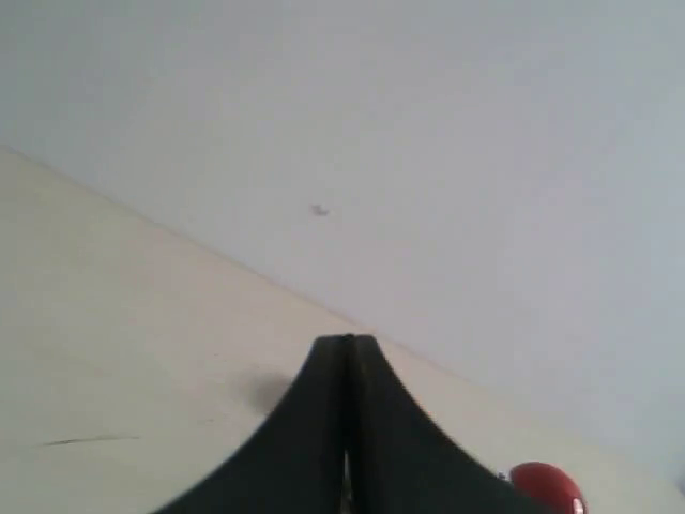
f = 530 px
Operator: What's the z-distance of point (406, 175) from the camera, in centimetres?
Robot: About 65.8 centimetres.
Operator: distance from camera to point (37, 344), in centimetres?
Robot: About 40.4 centimetres.
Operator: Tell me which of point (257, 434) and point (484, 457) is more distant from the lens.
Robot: Point (484, 457).
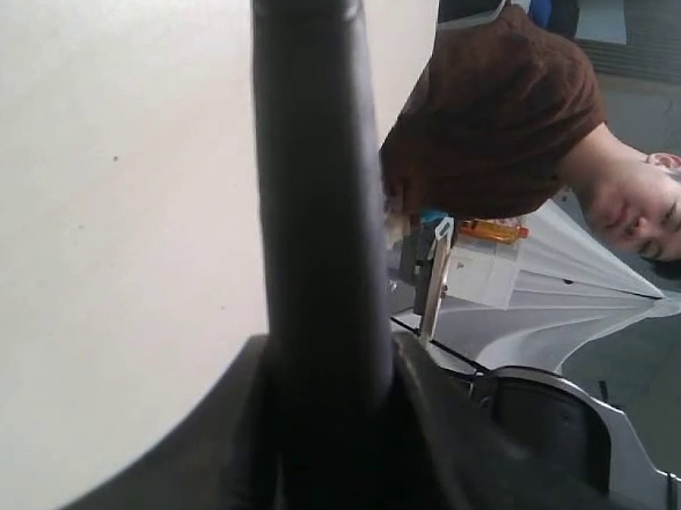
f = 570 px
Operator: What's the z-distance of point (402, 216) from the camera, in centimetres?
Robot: About 122.4 centimetres.
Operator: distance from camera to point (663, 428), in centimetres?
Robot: About 321.5 centimetres.
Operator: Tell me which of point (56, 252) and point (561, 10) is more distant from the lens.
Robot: Point (561, 10).
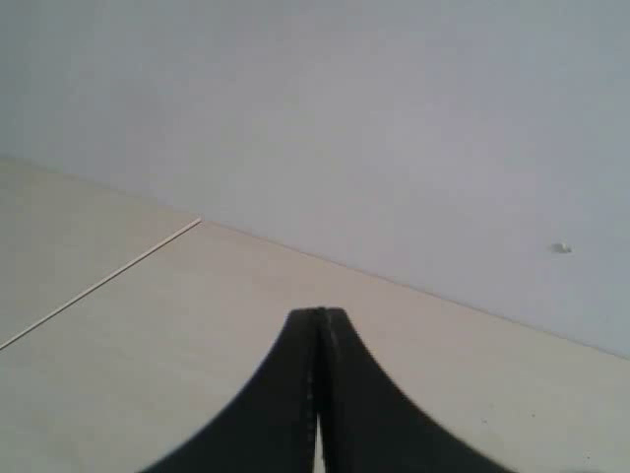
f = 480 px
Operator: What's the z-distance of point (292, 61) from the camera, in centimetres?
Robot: About 63.3 centimetres.
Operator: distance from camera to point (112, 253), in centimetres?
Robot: About 63.9 centimetres.
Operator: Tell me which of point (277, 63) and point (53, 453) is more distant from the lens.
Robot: Point (277, 63).
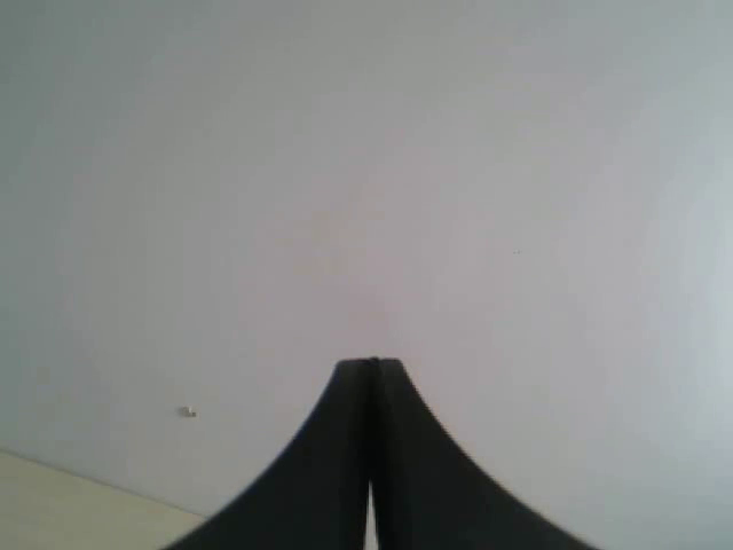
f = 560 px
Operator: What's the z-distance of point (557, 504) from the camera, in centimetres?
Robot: About 91.4 centimetres.
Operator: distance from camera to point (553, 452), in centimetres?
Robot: About 87.4 centimetres.
